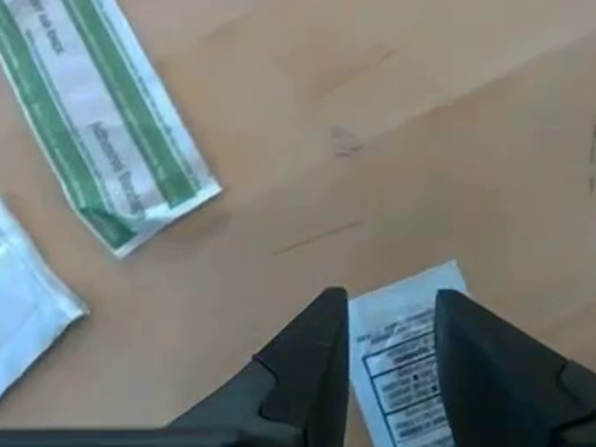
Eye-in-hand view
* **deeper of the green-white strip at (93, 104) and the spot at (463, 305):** the green-white strip at (93, 104)
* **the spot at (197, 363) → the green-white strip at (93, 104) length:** 69 millimetres
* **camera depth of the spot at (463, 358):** 84 millimetres
